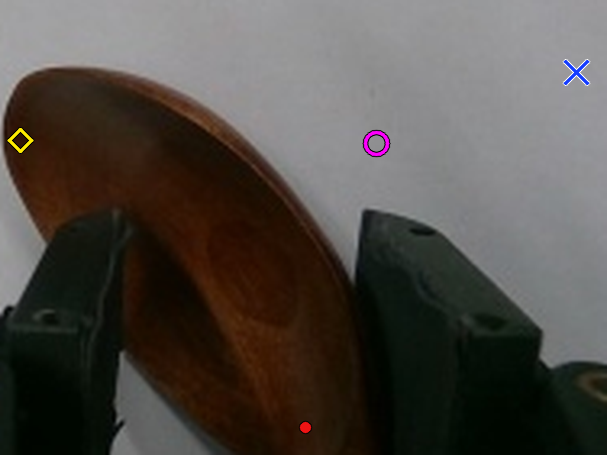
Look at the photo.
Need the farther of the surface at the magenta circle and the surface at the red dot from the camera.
the surface at the magenta circle
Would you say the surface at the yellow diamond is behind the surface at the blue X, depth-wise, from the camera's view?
no
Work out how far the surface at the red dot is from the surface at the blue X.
3.2 in
